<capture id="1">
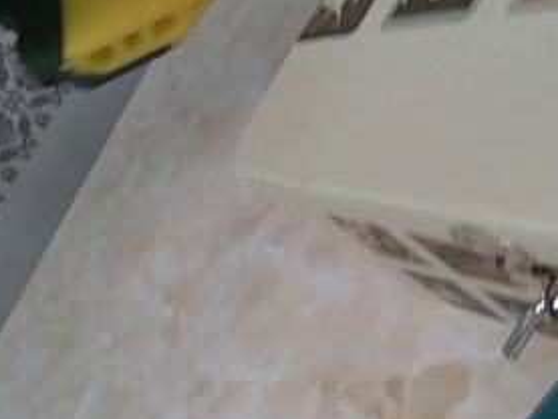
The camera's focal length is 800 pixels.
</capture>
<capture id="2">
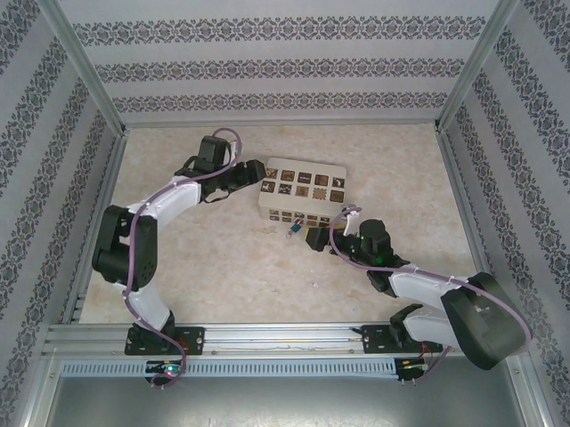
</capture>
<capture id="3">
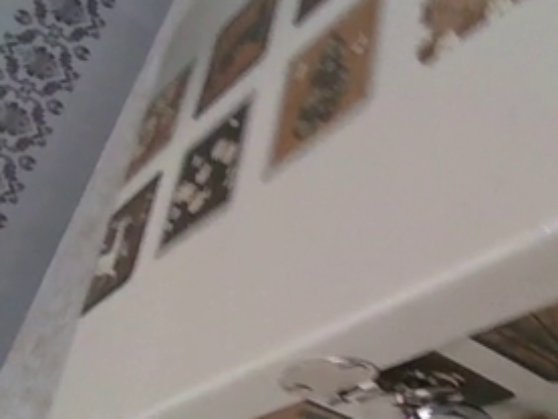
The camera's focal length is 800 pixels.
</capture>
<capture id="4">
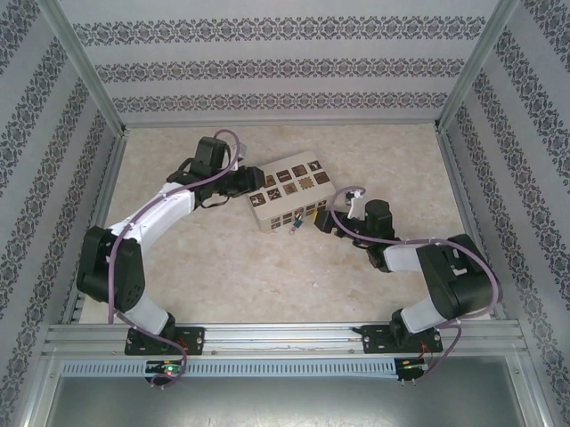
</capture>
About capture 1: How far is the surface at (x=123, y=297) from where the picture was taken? It's roughly 20.0 in from the lens.
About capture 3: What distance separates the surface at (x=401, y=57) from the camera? Roughly 6.0 in.
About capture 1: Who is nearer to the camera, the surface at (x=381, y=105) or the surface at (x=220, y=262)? That would be the surface at (x=381, y=105).
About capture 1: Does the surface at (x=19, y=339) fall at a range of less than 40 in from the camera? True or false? True.
